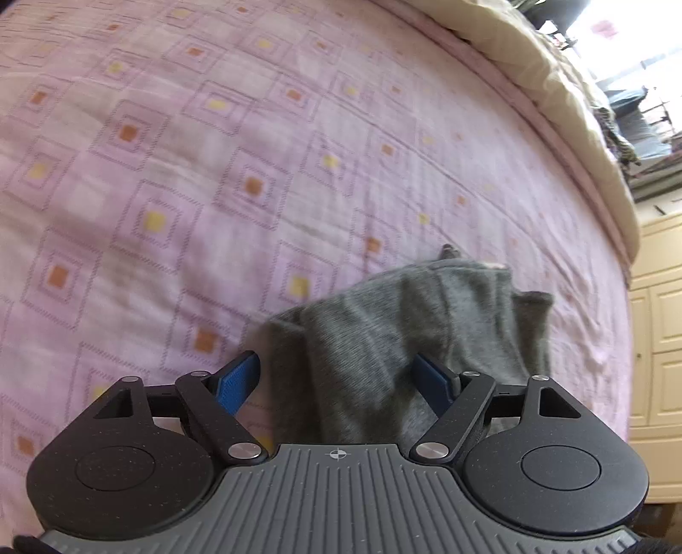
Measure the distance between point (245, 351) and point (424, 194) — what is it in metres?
0.18

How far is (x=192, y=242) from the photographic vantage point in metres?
0.14

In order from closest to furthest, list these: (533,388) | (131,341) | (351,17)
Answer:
1. (533,388)
2. (131,341)
3. (351,17)

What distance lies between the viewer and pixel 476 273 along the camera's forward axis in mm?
177

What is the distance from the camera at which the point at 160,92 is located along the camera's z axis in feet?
0.47

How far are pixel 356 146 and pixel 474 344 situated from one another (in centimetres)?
15.2

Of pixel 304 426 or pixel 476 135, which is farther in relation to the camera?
pixel 476 135

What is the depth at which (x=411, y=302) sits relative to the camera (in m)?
0.16

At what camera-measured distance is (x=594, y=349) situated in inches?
15.01

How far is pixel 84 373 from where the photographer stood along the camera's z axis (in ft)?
0.34

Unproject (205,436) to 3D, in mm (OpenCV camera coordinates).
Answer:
(-33, 37, 67)

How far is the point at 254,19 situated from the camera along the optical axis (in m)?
0.19

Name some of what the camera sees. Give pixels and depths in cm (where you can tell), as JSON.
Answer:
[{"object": "garment", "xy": [409, 333]}, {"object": "cream quilt", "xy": [554, 85], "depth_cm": 38.1}]

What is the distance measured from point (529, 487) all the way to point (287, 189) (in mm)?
173

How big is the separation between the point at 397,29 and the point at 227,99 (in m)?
0.29

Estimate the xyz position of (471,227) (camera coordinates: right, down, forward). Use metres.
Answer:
(0.115, -0.050, 0.256)

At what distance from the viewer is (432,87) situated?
29.5cm
